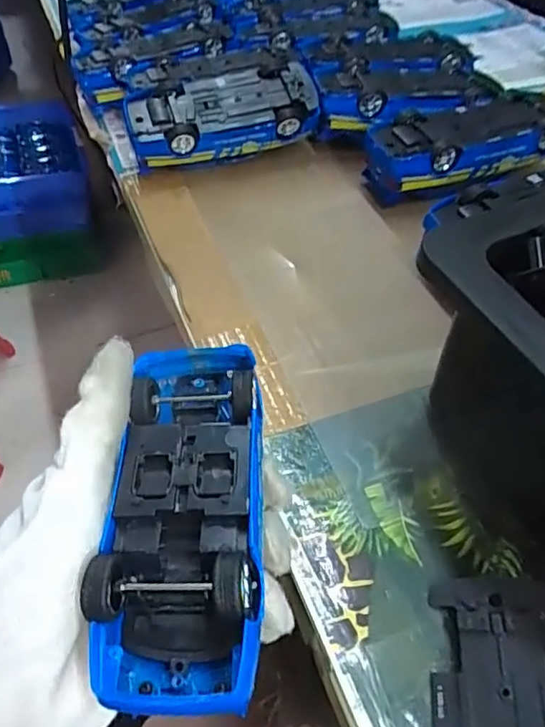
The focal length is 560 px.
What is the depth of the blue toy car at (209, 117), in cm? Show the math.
Endpoints: (124, 124), (317, 90)
True span ≈ 13.9 cm
Span in the image = sqrt((317 - 124)^2 + (124 - 90)^2) = 196 px
Distance = focal length * true span / span in the image = 560 * 13.9 / 196 = 39.7 cm
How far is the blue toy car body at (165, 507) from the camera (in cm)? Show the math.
Endpoints: (172, 350), (172, 716)
True span ≈ 13.0 cm
Span in the image = 716 - 350 = 366 px
Distance = focal length * true span / span in the image = 560 * 13.0 / 366 = 19.9 cm
